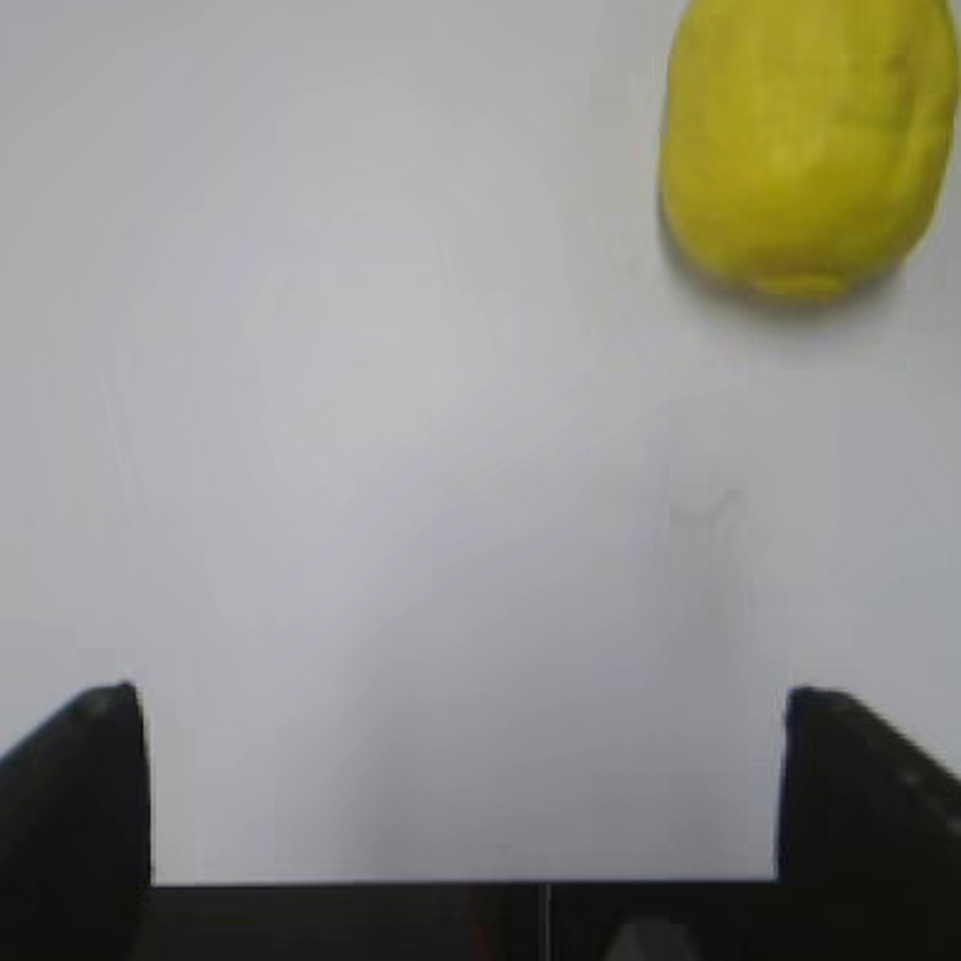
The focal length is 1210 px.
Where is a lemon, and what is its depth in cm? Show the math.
Pixel: (809, 97)
Edge pixels: (668, 84), (956, 115)
Apparent span = sqrt((956 - 668)^2 + (115 - 84)^2) = 290 px
Actual span ≈ 5.6 cm
Distance = focal length * actual span / apparent span = 1210 * 5.6 / 290 = 23.4 cm
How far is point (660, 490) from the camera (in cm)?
29.3
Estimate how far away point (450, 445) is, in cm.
29.8
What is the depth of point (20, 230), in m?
0.31
